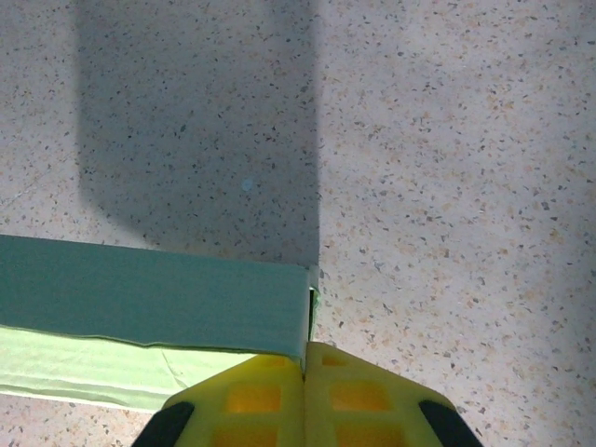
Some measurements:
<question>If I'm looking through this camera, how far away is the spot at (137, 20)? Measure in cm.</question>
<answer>Around 27.4 cm.</answer>
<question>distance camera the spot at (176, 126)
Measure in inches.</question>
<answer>Looks like 9.8 in.</answer>
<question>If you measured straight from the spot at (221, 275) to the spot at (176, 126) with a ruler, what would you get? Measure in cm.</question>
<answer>My estimate is 18.1 cm.</answer>
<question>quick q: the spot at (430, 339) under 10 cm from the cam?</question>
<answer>No.</answer>
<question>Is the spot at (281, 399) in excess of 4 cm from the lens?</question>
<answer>Yes.</answer>
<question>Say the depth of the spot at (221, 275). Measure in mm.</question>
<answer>Its depth is about 99 mm.</answer>
